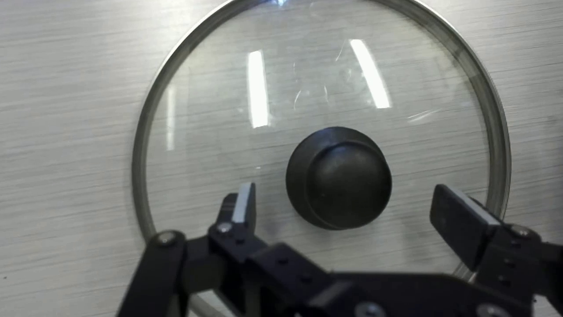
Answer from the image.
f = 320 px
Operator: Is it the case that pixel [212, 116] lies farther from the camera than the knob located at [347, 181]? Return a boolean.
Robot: True
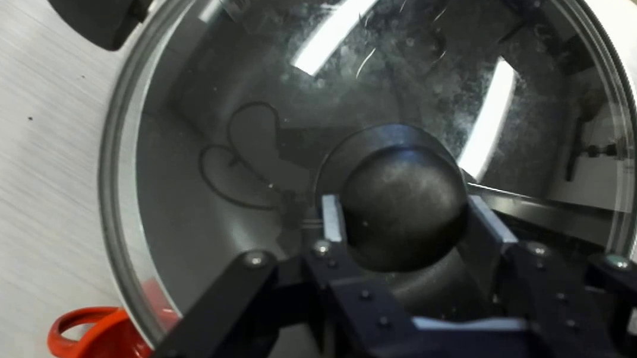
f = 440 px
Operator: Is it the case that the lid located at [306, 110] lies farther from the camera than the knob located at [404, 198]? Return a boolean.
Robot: True
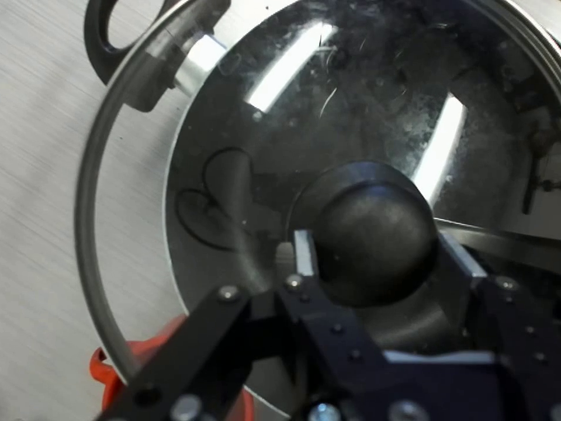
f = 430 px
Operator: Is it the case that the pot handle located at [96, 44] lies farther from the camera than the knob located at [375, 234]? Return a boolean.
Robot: True
